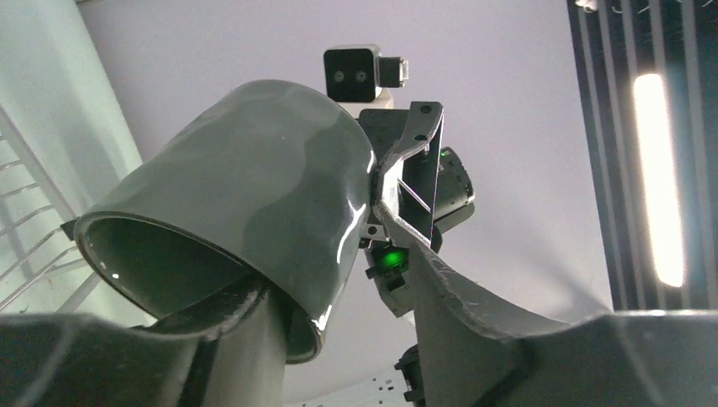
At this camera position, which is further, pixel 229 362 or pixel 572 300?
pixel 572 300

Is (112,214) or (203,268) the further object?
(203,268)

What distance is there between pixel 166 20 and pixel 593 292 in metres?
1.136

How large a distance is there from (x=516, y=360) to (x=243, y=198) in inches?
3.44

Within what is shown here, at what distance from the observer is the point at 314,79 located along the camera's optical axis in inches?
29.08

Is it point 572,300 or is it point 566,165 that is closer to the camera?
point 566,165

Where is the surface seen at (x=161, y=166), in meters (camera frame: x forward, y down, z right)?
(0.115, -0.012, -0.064)

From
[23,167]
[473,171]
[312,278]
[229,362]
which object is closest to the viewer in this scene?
[229,362]

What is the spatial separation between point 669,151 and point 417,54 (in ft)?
4.966

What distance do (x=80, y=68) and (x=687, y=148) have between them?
2122mm

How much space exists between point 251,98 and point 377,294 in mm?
749

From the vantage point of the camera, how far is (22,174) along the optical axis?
40.3 cm

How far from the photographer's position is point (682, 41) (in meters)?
1.517

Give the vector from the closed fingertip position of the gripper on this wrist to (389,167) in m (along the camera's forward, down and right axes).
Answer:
(0.016, -0.035, 0.015)

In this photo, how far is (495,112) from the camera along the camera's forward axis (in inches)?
31.35

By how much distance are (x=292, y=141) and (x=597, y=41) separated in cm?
224.5

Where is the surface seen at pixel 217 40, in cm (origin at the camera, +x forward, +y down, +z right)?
(70.2, -31.9, -27.9)

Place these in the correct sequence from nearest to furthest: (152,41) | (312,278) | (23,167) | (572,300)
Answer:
(312,278)
(23,167)
(152,41)
(572,300)

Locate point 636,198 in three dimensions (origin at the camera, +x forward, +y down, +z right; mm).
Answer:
(1843, -30, 1409)

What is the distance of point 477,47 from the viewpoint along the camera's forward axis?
76.6 cm

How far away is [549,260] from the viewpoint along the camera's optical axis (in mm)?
881

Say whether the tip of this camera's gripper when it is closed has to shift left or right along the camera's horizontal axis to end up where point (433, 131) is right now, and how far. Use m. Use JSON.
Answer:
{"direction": "right", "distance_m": 0.046}

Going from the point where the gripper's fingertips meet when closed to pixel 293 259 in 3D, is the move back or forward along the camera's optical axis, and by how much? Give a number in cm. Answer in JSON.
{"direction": "back", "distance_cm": 3.9}

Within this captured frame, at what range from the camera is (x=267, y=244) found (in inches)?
4.22

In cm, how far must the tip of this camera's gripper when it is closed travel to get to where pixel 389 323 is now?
76.0

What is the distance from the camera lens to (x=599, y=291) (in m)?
0.915

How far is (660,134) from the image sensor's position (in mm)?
1613
